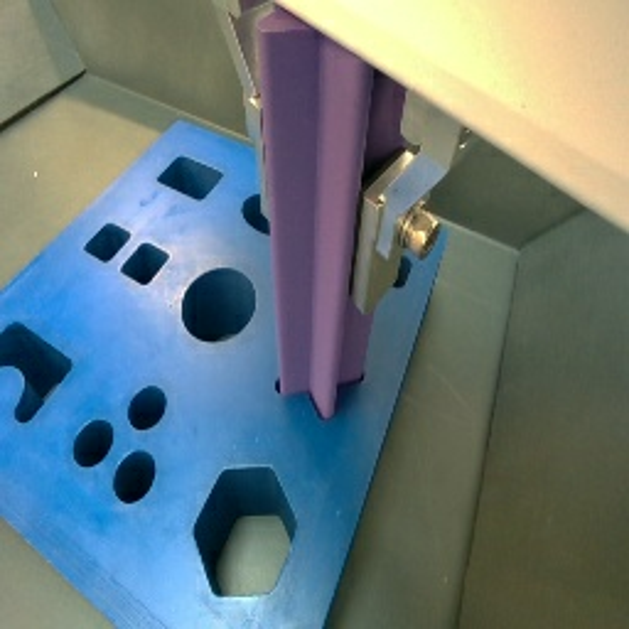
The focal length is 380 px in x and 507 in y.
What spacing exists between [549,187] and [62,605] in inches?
14.59

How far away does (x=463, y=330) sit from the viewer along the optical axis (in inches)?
10.92

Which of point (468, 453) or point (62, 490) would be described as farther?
point (468, 453)

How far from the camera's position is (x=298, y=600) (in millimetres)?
148

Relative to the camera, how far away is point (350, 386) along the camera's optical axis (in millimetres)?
195

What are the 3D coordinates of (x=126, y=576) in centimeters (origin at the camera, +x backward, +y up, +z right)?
(-15.1, -7.8, -7.2)

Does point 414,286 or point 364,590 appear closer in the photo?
point 364,590

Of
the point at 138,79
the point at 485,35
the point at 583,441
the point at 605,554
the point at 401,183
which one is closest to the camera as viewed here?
the point at 485,35

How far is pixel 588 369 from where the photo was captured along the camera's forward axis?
0.205 meters

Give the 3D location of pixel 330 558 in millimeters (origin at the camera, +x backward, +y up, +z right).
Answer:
(-155, -75, 9)

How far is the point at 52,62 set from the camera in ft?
1.455

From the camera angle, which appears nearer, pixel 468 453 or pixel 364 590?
pixel 364 590

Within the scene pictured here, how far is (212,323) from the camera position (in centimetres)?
25.5

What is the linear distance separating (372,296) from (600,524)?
0.128m

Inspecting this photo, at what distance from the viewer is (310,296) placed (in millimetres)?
153

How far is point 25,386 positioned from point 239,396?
112 mm

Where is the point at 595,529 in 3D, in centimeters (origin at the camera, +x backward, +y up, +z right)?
(-16.2, -6.9, 12.3)

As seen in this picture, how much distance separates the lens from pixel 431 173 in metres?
0.099

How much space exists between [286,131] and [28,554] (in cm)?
22.0

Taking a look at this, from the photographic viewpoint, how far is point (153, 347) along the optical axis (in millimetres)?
210

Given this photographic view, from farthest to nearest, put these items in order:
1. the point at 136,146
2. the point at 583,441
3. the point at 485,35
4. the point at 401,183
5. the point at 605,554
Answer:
1. the point at 136,146
2. the point at 583,441
3. the point at 605,554
4. the point at 401,183
5. the point at 485,35

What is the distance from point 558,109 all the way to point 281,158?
0.243 feet

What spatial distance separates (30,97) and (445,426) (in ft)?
1.628
